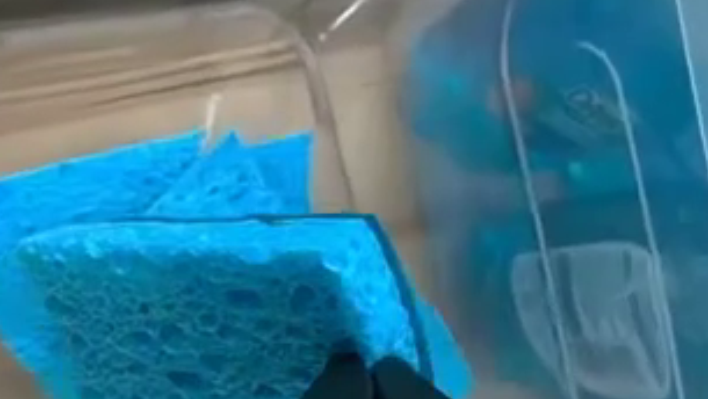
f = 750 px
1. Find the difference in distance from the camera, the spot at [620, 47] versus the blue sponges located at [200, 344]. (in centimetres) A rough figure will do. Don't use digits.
seven centimetres
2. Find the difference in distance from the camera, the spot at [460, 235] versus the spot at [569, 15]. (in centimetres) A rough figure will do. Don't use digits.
eight centimetres
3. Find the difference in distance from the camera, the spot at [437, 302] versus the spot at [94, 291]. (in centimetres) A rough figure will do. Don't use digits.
sixteen centimetres
